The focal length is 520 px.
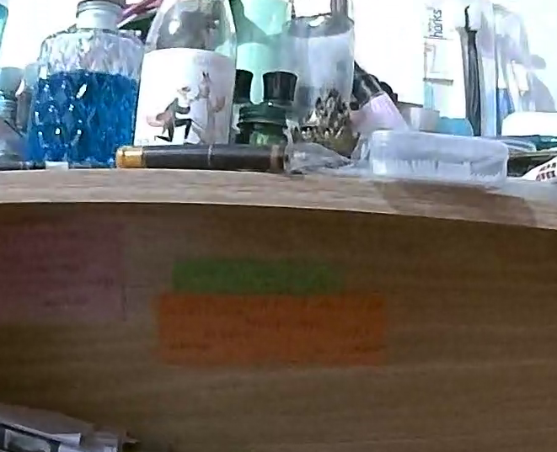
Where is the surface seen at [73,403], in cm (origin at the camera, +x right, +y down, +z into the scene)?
(-18.9, 15.2, 42.4)

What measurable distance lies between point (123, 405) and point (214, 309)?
0.121 metres

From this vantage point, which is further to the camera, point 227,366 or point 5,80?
point 227,366

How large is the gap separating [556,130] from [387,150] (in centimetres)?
16.6

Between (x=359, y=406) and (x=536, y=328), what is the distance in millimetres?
202

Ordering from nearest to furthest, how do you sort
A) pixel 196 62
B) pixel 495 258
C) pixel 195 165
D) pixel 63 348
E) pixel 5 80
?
1. pixel 195 165
2. pixel 196 62
3. pixel 5 80
4. pixel 63 348
5. pixel 495 258

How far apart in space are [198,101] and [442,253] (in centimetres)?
29.6

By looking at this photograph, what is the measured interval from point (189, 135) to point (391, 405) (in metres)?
0.332

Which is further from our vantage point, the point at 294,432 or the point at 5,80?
the point at 294,432

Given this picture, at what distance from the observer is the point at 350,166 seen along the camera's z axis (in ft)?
0.800

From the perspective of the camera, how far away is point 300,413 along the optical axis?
17.67 inches

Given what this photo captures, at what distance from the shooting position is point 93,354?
427 millimetres

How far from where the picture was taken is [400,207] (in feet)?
0.765

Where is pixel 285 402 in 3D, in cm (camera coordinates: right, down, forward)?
(0.5, 15.9, 44.7)

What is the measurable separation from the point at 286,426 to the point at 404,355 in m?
0.129

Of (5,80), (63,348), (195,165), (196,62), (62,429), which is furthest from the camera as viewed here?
(63,348)

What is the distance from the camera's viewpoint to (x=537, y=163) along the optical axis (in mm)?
262

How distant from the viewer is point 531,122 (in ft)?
1.079

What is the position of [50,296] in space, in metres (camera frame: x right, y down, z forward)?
(-0.201, 0.054, 0.422)

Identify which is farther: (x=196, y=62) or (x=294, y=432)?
(x=294, y=432)

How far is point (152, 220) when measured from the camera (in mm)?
433

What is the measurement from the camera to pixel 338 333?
1.486 ft

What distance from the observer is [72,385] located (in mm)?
424
